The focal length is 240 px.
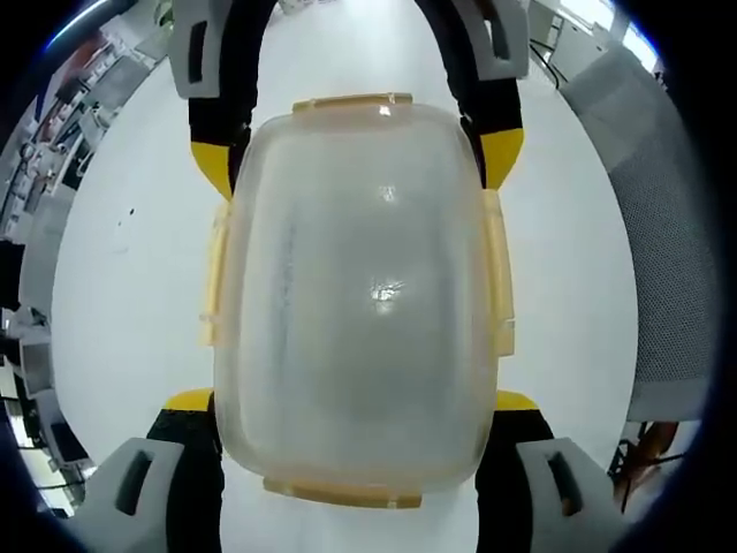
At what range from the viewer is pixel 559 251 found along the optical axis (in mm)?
139

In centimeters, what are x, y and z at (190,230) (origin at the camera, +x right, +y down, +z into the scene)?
(-15.5, -4.3, 17.8)

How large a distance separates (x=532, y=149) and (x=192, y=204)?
32.1 cm

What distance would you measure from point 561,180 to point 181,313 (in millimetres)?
350

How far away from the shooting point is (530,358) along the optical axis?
128 millimetres

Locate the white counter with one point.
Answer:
(128, 264)

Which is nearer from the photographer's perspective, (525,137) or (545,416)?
(545,416)

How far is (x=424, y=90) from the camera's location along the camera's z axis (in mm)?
182

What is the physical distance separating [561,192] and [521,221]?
0.210 feet

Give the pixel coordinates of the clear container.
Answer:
(356, 288)

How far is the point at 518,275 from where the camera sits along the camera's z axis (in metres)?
0.140

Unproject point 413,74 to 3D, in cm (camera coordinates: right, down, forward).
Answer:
(5.6, -22.0, 19.0)

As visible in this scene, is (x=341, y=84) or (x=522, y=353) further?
(x=341, y=84)

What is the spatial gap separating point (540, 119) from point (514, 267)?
188 millimetres

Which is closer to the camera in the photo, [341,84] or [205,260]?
[205,260]

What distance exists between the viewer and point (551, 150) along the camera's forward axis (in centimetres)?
15.6

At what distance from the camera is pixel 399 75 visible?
7.51 inches

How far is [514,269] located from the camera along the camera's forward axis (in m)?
0.141

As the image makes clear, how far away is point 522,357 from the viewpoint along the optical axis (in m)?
0.129
